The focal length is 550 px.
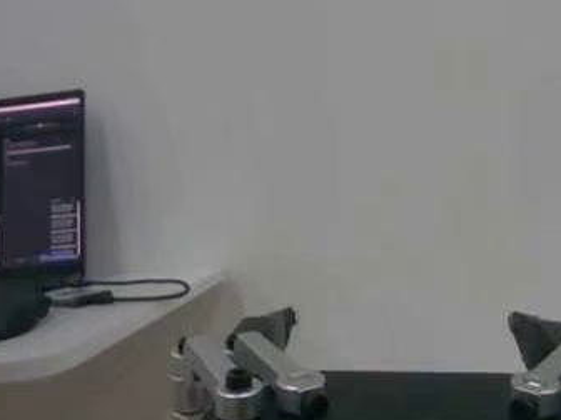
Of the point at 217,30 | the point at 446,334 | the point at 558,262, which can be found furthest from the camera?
the point at 217,30

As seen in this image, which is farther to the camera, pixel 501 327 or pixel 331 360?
pixel 331 360

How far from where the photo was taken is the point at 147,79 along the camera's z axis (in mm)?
774

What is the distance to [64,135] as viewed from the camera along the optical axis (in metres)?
0.77

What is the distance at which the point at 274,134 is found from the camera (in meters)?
0.73

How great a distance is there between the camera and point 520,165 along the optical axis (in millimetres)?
636

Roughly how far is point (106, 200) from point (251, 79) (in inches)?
10.31

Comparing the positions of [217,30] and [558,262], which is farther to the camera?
[217,30]

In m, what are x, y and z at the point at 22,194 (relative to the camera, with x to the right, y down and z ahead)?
(-0.329, -0.022, 0.785)

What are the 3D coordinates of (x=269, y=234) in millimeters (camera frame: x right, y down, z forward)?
(-11, 31, 738)

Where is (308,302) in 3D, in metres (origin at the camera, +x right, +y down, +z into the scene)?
(0.039, 0.121, 0.731)

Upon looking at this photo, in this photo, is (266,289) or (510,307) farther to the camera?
(266,289)

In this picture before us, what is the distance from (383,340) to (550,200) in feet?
0.91

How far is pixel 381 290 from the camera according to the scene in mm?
701

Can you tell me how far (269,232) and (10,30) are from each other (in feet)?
1.52

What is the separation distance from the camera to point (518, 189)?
63.9cm

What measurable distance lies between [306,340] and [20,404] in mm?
431

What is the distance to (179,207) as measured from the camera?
772mm

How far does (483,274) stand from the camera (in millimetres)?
661

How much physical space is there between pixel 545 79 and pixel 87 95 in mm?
608

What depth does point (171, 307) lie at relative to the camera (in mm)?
583

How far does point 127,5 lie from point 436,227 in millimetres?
509

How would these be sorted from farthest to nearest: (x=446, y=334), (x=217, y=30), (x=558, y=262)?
(x=217, y=30) > (x=446, y=334) > (x=558, y=262)
